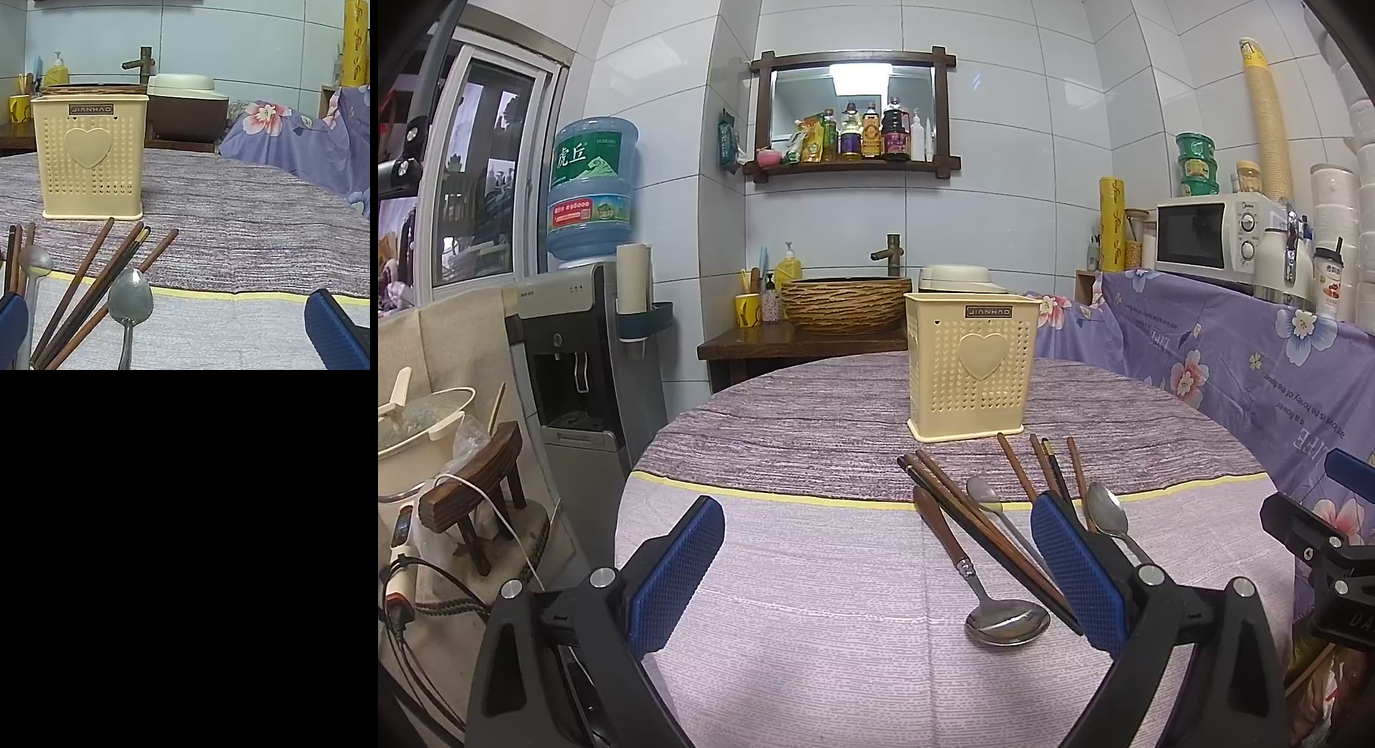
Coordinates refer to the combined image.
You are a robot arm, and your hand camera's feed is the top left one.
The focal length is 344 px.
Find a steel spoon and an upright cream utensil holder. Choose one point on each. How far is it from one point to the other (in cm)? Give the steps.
Steel spoon: pixel (128, 326), depth ≈ 25.7 cm
Upright cream utensil holder: pixel (91, 159), depth ≈ 41.4 cm
Difference across the image ≈ 16.0 cm
Depth difference = 41.4 - 25.7 = 15.7 cm
Distance = √(difference across the image² + depth difference²) = √(16.0² + 15.7²) = 22.4 cm
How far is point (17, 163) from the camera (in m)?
0.68
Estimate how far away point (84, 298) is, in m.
0.28
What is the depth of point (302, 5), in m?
1.22
